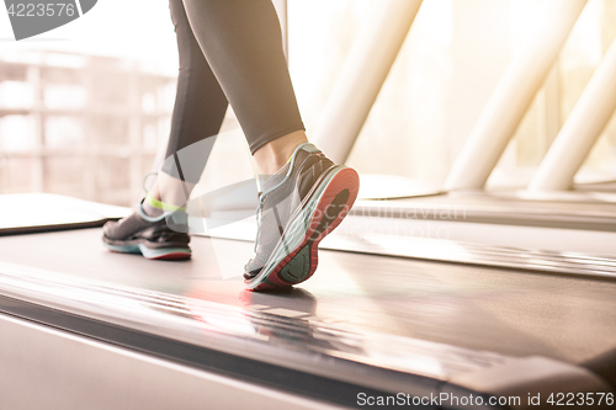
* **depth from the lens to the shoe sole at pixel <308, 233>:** 99 cm.
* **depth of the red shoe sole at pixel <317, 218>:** 98 cm.
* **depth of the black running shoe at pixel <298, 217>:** 100 cm.
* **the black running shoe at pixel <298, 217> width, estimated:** 11 cm.
